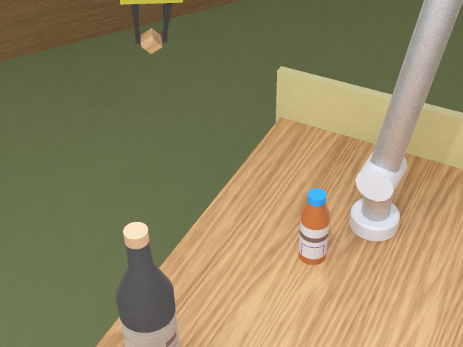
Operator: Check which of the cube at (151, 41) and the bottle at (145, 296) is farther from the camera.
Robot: the cube
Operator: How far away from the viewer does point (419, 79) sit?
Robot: around 102.2 cm
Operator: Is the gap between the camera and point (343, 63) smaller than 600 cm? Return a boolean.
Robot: true
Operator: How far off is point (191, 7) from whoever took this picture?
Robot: around 356.6 cm
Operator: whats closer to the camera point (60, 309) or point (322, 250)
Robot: point (322, 250)
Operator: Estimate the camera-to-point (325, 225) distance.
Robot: around 114.6 cm
